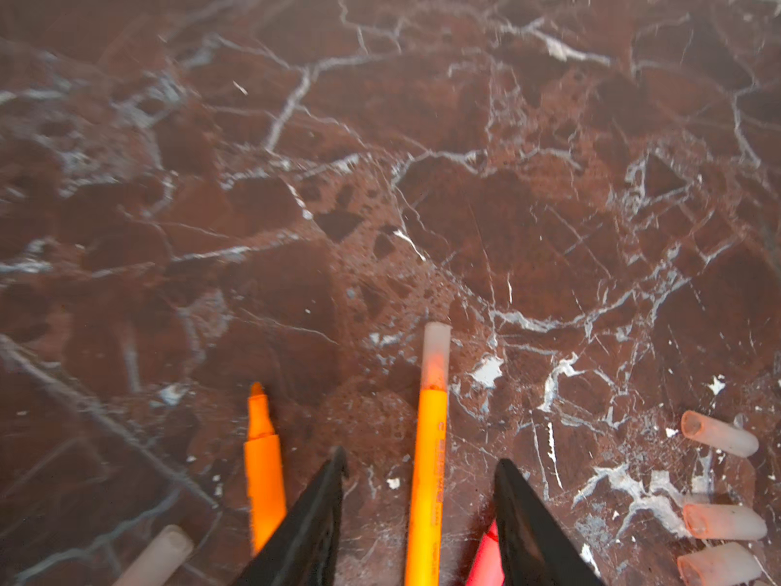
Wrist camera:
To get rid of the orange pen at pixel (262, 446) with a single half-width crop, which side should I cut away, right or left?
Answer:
Left
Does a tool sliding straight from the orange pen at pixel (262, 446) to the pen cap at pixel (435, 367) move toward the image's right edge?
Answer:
Yes
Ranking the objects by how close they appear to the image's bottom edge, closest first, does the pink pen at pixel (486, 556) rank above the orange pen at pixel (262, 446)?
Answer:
Yes
